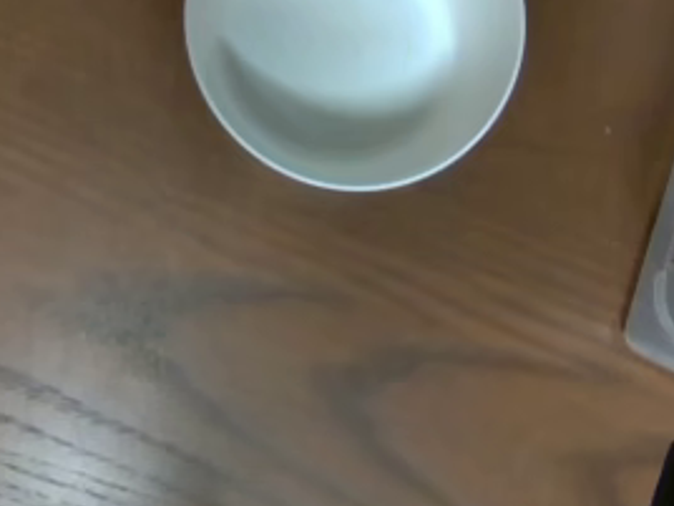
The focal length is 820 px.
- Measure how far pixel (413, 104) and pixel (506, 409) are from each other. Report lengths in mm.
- 129mm
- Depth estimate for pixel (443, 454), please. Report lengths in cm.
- 34.1cm
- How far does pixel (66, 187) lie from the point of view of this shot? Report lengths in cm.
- 31.1cm
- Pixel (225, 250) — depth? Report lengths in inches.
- 12.7in
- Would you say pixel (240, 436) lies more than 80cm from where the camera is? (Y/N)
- N
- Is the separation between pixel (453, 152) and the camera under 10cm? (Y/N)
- N
